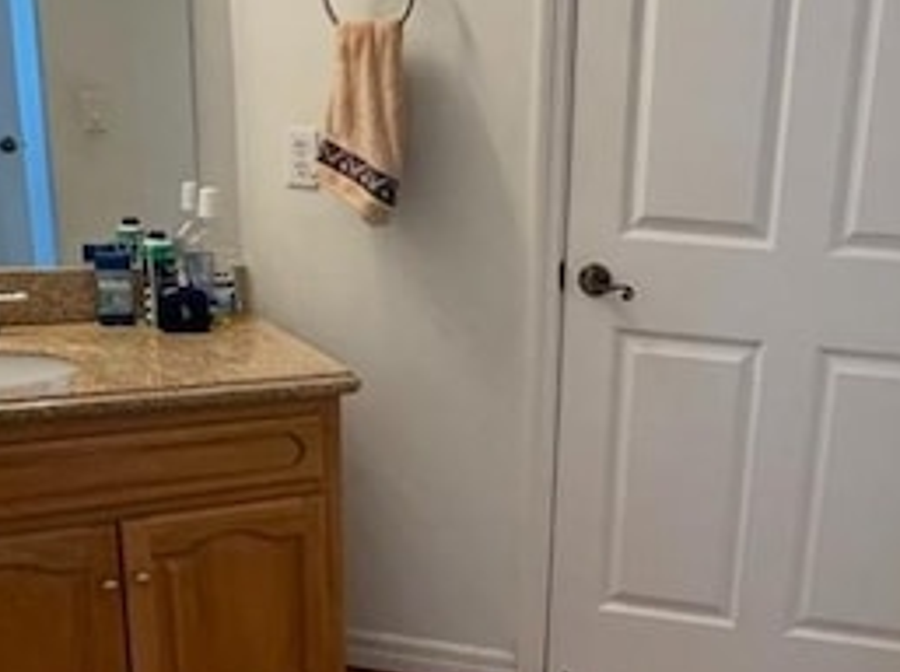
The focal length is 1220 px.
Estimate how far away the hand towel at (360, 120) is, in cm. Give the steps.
Opposite edges: (367, 19), (367, 222)
Real span ≈ 39.1 cm
Apparent span = 222 − 19 = 203 px
Depth = focal length × real span / apparent span = 1220 × 39.1 / 203 = 235.0 cm
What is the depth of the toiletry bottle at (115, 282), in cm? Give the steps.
Opposite edges: (105, 240), (123, 327)
Real span ≈ 17.4 cm
Apparent span = √((123 − 105)² + (327 − 240)²) = 89 px
Depth = focal length × real span / apparent span = 1220 × 17.4 / 89 = 238.5 cm
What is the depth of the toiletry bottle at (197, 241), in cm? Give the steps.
Opposite edges: (210, 184), (208, 300)
Real span ≈ 23.7 cm
Apparent span = √((210 − 208)² + (300 − 184)²) = 116 px
Depth = focal length × real span / apparent span = 1220 × 23.7 / 116 = 249.3 cm
